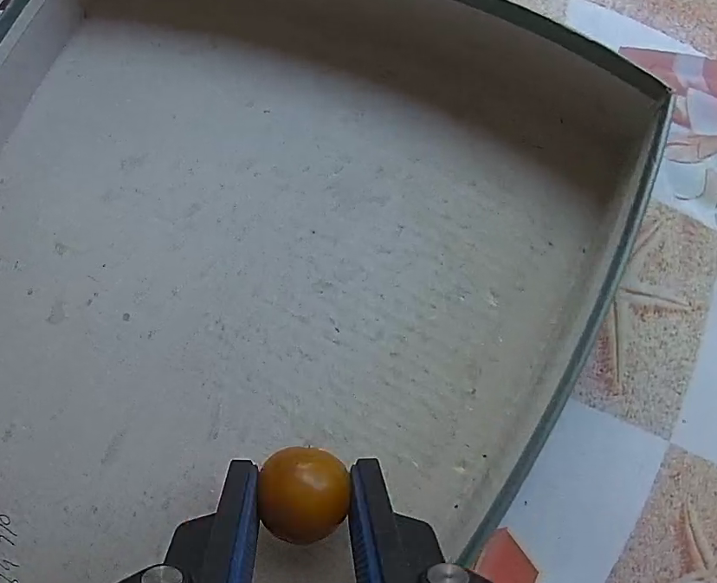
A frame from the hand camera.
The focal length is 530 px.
Measure the straight-line distance from point (611, 58) to the smooth orange-yellow tomato at (303, 494). Answer in cm. Leave out the unit.
12.5
Which has the larger distance to the camera, point (615, 6) or the smooth orange-yellow tomato at (303, 494)?
point (615, 6)
Please report the distance between the lens and point (80, 443). Answer in cm. Leave out the unit.
14.3
What's the camera depth reading for point (611, 58) (cm)? Leave out the unit.
11.2
Could you estimate how far point (478, 298) is from the camera (cm)? Leave out the unit.
13.8
